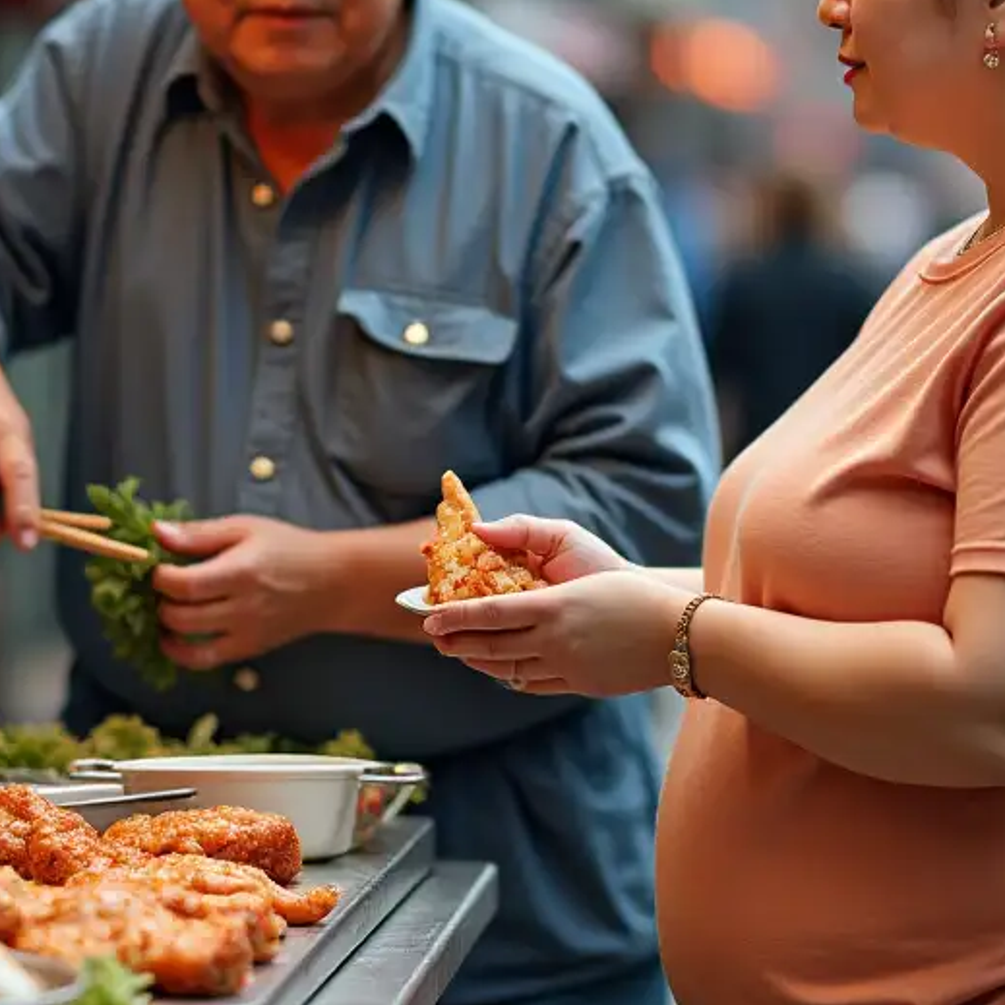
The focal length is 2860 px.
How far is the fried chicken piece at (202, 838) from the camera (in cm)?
306.8
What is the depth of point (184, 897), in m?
2.742
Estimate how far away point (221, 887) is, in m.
2.887
